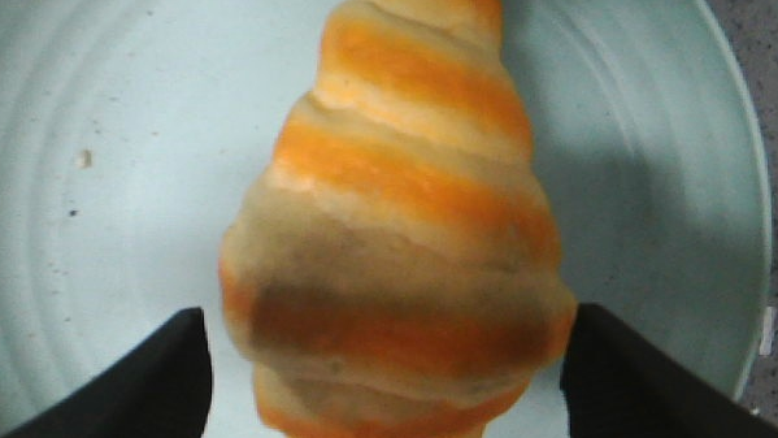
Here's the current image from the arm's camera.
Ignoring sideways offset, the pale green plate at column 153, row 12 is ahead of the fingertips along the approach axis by 0.064 meters.
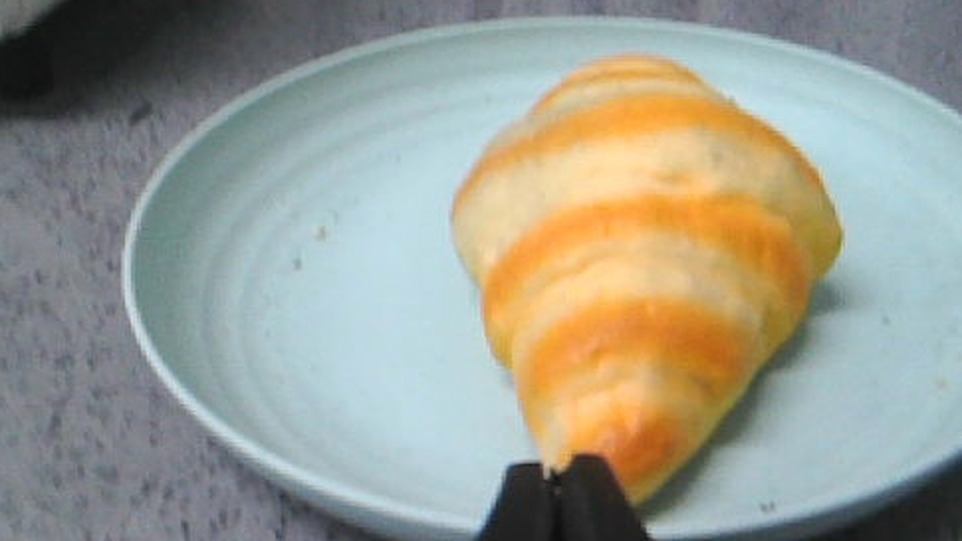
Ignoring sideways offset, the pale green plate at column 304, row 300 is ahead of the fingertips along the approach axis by 0.111 meters.
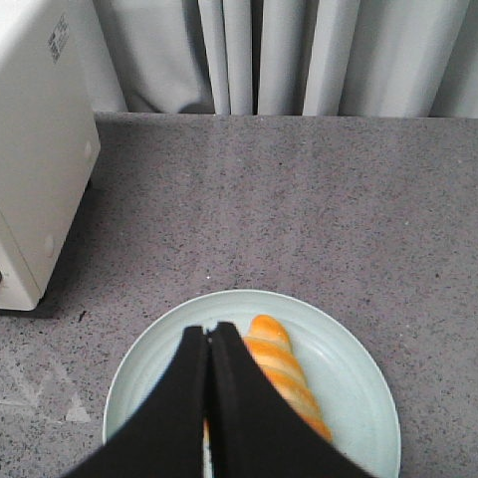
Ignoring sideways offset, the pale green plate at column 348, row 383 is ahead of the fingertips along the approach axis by 0.198 meters.
